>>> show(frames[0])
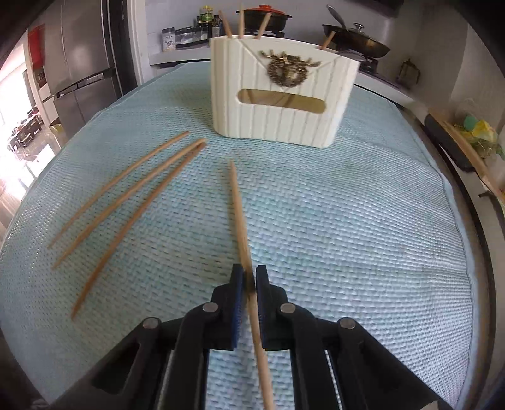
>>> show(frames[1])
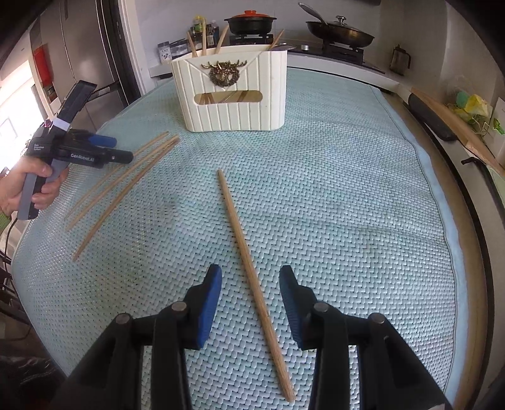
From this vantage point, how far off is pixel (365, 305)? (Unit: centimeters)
Depth: 13.0 cm.
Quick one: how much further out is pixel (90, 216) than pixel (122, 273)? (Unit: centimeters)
4.6 cm more distance.
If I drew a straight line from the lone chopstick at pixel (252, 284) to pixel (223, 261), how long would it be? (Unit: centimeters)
Straight line: 3.3 cm.
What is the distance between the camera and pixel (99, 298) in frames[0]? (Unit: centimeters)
Maybe 11.3 cm.
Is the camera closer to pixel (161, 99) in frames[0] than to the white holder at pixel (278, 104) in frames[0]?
no
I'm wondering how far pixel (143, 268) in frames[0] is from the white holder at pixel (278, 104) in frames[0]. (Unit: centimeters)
Around 20.6 cm, point to point.
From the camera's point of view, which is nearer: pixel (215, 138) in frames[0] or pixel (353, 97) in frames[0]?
Closer: pixel (215, 138) in frames[0]
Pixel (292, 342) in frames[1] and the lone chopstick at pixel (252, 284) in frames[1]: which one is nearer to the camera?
Pretty sure it's pixel (292, 342) in frames[1].
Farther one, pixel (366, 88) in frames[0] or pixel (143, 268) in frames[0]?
Pixel (366, 88) in frames[0] lies farther out.
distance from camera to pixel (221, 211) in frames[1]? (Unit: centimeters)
Close to 19.4 cm.
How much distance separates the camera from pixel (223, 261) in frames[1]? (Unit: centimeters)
The depth is 16.3 cm.
